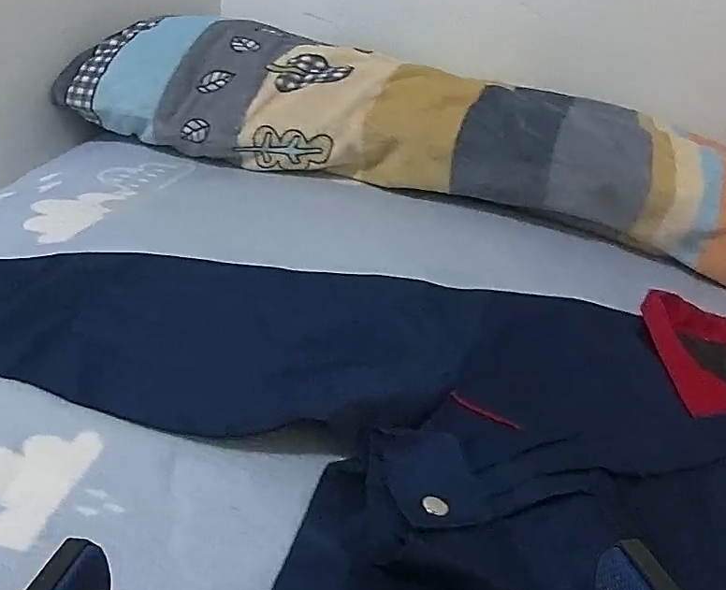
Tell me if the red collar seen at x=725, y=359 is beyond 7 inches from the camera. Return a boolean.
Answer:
true
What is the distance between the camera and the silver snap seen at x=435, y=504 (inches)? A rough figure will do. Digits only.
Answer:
11
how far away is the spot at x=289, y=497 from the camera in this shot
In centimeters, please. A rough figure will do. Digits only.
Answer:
30
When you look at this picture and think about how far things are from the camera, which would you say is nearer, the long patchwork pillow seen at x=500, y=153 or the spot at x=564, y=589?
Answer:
spot at x=564, y=589
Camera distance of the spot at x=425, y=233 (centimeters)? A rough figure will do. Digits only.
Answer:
60
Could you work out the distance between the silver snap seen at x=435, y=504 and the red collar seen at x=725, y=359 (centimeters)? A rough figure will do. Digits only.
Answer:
33
